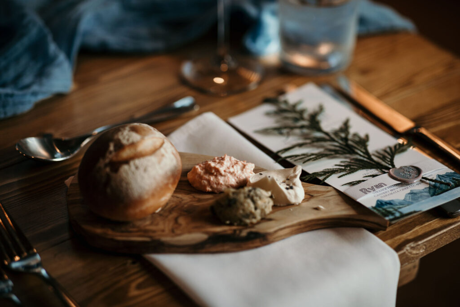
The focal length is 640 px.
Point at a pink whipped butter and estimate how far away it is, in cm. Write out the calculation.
Position in the image: (220, 174)
Edges: (187, 178), (253, 169)
Apparent size = sqrt((253 - 187)**2 + (178 - 169)**2) = 67 px
Real size ~ 5.3 cm
Distance from the camera = focal length * real size / apparent size = 640 * 5.3 / 67 = 50.6 cm
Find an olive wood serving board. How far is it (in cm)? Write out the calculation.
Position in the image: (207, 229)
Edges: (74, 226), (382, 217)
Apparent size = sqrt((382 - 74)**2 + (226 - 217)**2) = 308 px
Real size ~ 23.1 cm
Distance from the camera = focal length * real size / apparent size = 640 * 23.1 / 308 = 48.0 cm
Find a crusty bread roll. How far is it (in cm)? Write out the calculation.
Position in the image: (129, 172)
Edges: (83, 199), (173, 145)
Apparent size = sqrt((173 - 83)**2 + (199 - 145)**2) = 105 px
Real size ~ 7.6 cm
Distance from the camera = focal length * real size / apparent size = 640 * 7.6 / 105 = 46.3 cm
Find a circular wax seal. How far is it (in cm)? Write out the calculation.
Position in the image: (406, 174)
Edges: (388, 173), (421, 174)
Apparent size = sqrt((421 - 388)**2 + (174 - 173)**2) = 33 px
Real size ~ 2.7 cm
Distance from the camera = focal length * real size / apparent size = 640 * 2.7 / 33 = 52.4 cm
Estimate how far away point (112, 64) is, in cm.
73.9
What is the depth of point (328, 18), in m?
0.672
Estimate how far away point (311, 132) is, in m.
0.599
